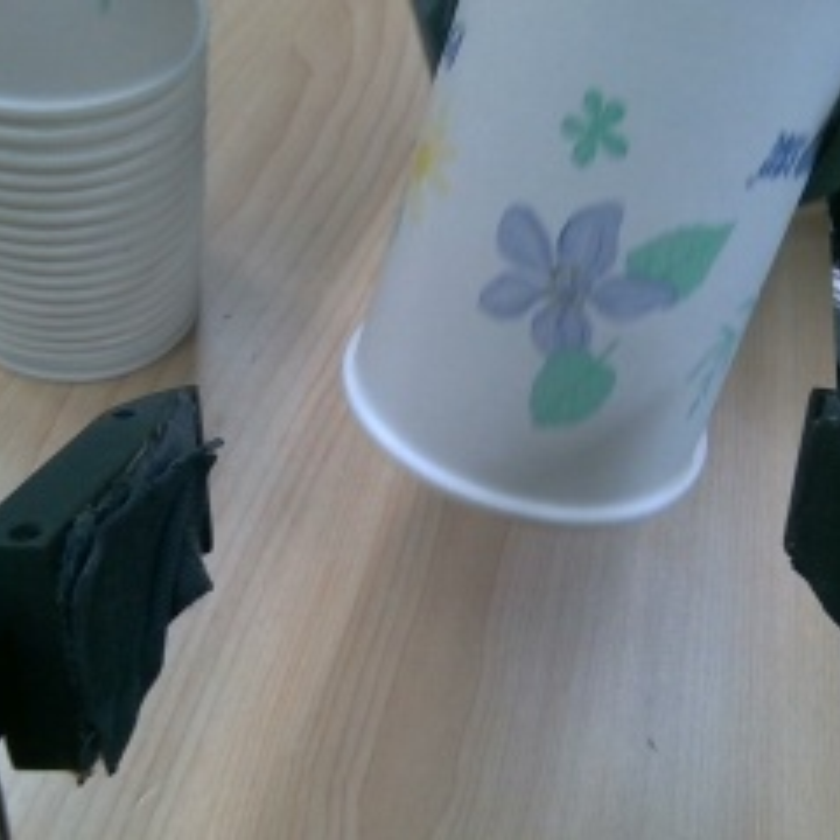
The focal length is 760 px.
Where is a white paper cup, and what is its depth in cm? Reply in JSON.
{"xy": [628, 113], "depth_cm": 9.3}
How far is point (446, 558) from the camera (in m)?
0.220
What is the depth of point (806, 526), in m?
0.083
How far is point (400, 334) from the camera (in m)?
0.122
